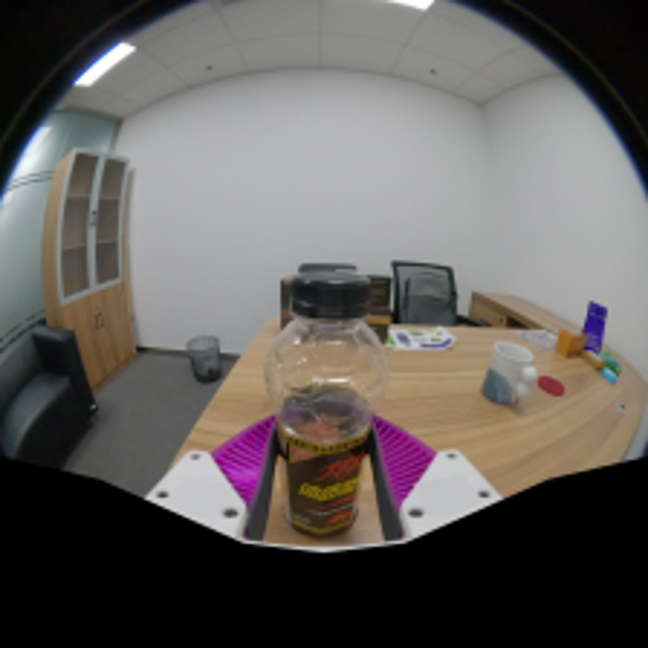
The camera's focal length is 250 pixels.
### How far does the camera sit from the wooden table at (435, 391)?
Approximately 0.420 m.

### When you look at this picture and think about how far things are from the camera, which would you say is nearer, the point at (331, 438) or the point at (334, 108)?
The point at (331, 438).

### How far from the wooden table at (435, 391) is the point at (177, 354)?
Approximately 2.282 m.

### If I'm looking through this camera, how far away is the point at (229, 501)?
Approximately 0.064 m.

